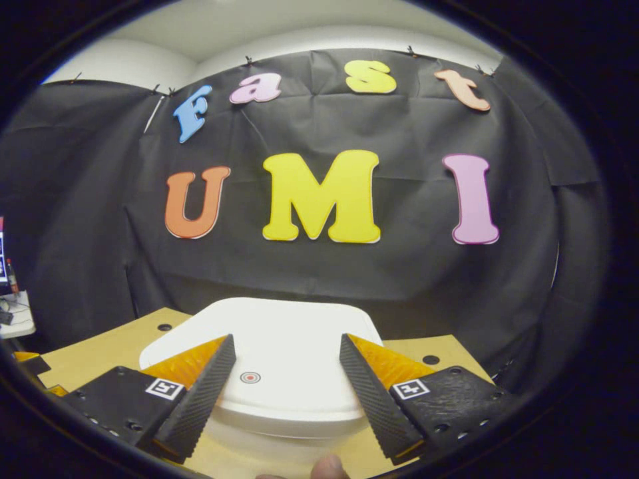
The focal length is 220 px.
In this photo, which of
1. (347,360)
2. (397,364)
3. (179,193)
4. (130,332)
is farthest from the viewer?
(179,193)

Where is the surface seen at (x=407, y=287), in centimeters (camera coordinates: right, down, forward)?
(25.6, 14.9, 55.4)

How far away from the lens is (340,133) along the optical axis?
58.9cm

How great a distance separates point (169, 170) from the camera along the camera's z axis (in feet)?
2.33

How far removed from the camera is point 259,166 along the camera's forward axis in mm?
638

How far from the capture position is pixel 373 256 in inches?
22.62

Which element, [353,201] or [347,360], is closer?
[347,360]

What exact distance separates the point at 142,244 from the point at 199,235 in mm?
349

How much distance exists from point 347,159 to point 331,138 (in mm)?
101

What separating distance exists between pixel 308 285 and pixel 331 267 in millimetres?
91

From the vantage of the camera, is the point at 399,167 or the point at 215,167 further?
the point at 215,167

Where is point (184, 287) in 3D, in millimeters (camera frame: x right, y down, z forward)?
(-517, 211, 679)

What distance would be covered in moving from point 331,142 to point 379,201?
0.836ft

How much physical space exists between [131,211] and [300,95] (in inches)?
37.13

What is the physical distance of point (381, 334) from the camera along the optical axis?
1.964 ft

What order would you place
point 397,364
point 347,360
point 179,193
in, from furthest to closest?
point 179,193, point 347,360, point 397,364

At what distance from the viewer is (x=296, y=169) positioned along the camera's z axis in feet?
2.01

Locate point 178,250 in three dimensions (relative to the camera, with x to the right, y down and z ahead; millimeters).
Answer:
(-541, 44, 683)

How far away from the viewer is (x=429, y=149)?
535 mm

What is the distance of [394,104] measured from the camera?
550mm

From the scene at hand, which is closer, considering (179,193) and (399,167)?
(399,167)

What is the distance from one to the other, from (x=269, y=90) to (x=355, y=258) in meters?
0.79

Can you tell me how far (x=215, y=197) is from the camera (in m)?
0.67
